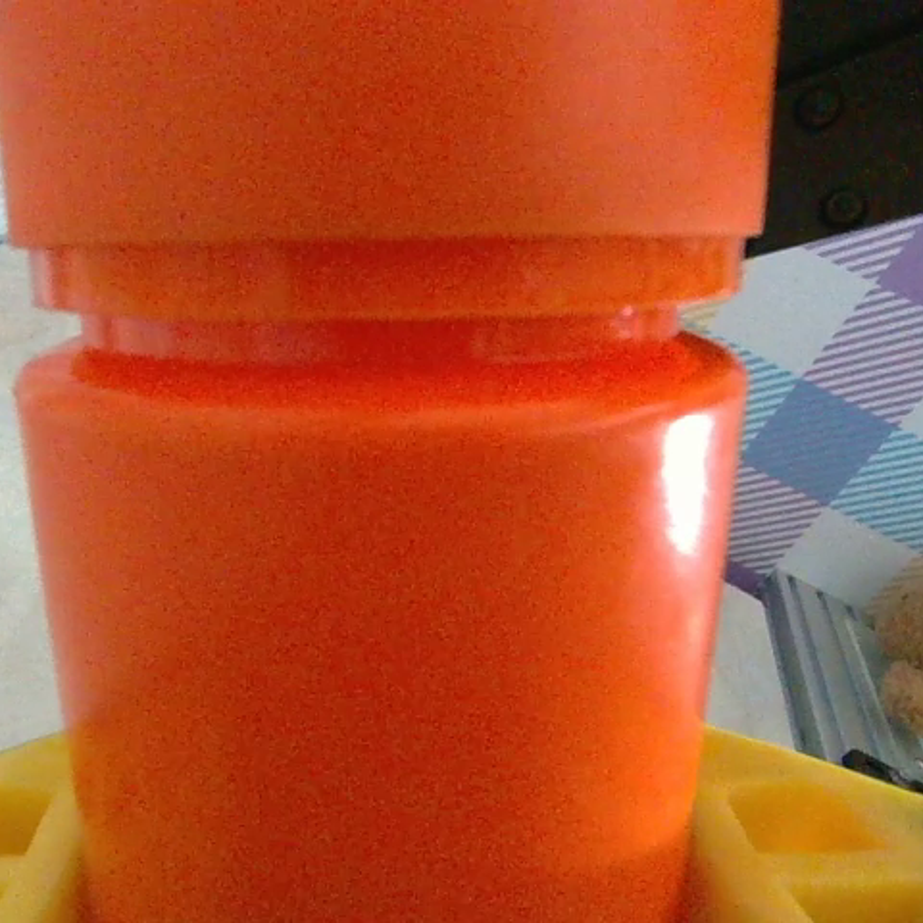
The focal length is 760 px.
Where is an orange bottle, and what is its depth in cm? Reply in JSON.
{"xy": [381, 441], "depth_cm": 4.3}
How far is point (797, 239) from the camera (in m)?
0.121
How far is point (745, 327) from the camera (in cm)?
62.3
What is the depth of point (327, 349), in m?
0.047
